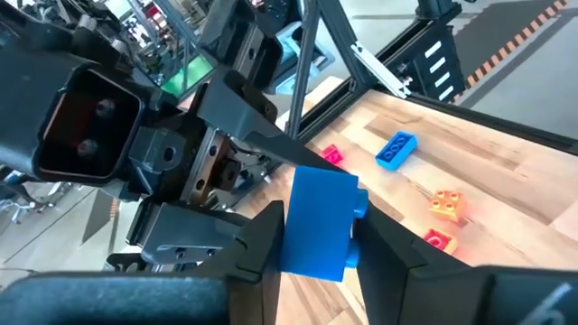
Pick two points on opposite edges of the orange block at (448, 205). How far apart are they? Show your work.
Physical size ≈ 3.5 cm
Edge pixels: (445, 218), (452, 191)
Size in pixels = √((452 − 445)² + (218 − 191)²) = 28 px
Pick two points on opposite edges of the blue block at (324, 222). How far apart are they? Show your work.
Physical size ≈ 3.3 cm
Edge pixels: (315, 277), (334, 171)
Size in pixels = √((334 − 315)² + (277 − 171)²) = 108 px
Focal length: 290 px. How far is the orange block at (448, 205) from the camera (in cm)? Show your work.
Distance from the camera = focal length × physical size / size in pixels = 290 × 3.5 / 28 = 36.2 cm
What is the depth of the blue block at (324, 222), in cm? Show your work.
Distance from the camera = focal length × physical size / size in pixels = 290 × 3.3 / 108 = 8.9 cm
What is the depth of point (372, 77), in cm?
66.1
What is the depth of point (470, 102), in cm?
172.0
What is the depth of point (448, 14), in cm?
67.8
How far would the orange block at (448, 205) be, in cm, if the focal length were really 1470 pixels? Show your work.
Distance from the camera = focal length × physical size / size in pixels = 1470 × 3.5 / 28 = 183.8 cm
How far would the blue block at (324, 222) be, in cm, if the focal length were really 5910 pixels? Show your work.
Distance from the camera = focal length × physical size / size in pixels = 5910 × 3.3 / 108 = 180.6 cm
